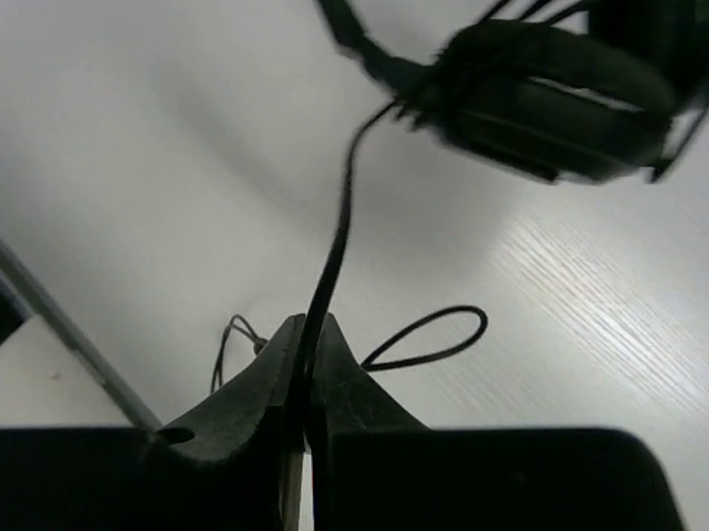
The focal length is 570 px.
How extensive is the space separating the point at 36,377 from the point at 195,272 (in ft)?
0.462

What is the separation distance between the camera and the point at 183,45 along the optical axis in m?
0.433

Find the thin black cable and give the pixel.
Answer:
(337,233)

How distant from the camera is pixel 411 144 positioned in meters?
0.413

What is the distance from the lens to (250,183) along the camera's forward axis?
41.8 cm

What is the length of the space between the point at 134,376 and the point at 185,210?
0.126 m

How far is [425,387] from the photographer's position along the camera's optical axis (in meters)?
0.394

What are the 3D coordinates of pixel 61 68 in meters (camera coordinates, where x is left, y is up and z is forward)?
(0.233, 0.157, 0.437)

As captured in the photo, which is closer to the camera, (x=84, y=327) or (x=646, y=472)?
(x=646, y=472)

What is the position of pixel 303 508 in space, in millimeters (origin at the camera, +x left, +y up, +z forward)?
(4, -21, 50)

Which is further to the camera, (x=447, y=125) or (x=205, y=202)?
(x=205, y=202)

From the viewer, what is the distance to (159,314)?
412mm

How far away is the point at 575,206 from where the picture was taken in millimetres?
401

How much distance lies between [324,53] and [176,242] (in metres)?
0.180

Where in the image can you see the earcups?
[546,104]

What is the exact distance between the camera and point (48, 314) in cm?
42.2

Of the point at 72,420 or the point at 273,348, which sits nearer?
the point at 273,348

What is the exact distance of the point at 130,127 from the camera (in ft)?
1.406

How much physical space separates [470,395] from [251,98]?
10.53 inches
